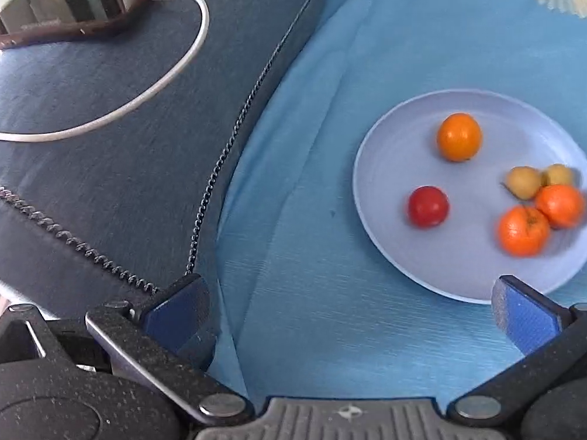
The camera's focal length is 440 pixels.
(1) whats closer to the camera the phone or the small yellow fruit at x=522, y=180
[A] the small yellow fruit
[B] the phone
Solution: B
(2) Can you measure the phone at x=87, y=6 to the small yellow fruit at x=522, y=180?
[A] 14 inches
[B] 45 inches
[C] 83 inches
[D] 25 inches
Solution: A
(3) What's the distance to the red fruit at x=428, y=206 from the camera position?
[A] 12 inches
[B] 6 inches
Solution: A
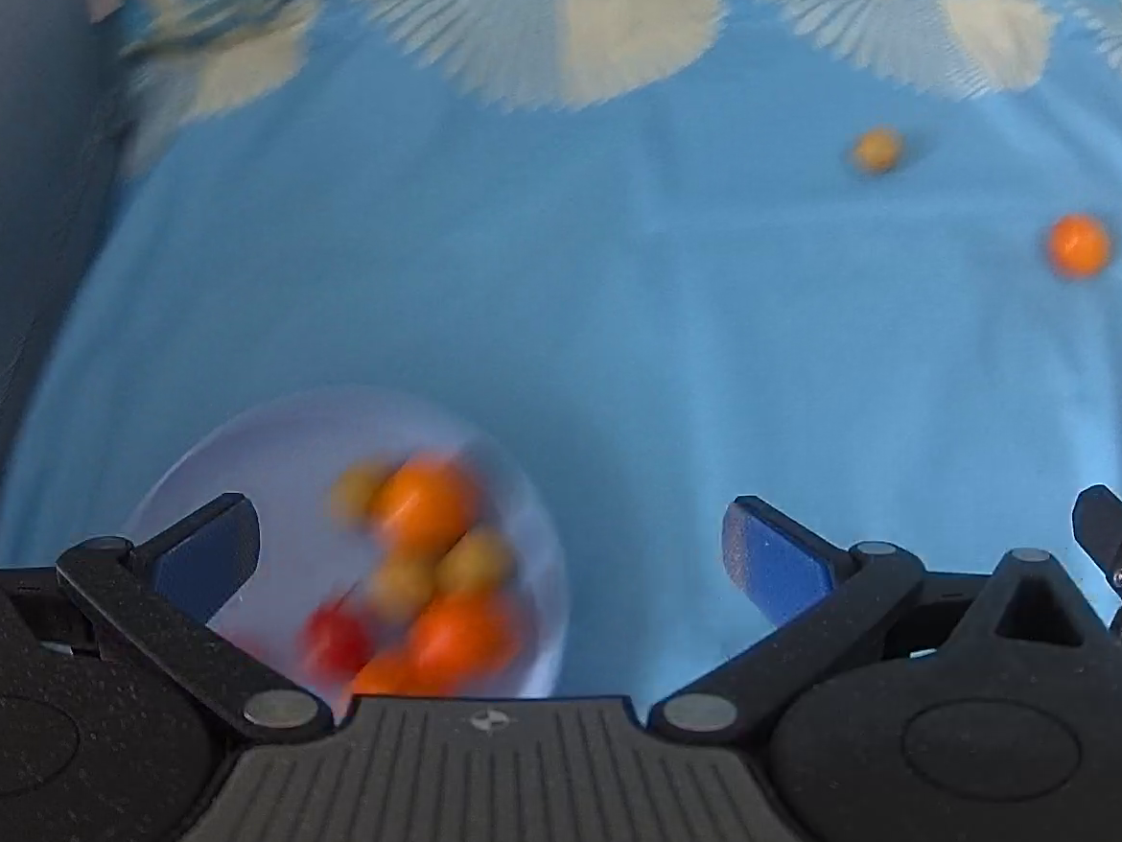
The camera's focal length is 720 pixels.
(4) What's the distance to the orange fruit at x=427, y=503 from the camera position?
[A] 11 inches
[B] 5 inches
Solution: A
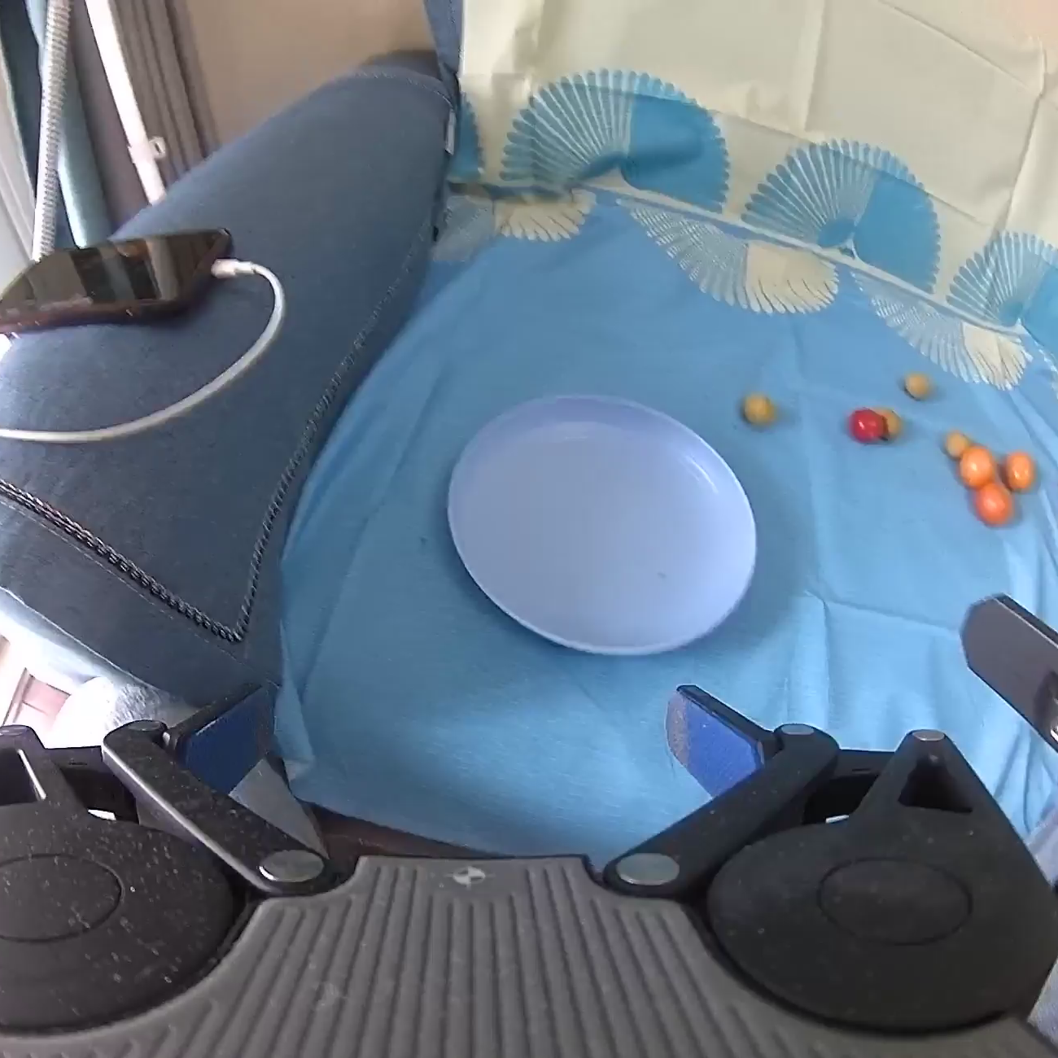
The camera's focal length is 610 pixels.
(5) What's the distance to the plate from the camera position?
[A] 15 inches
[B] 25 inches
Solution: A
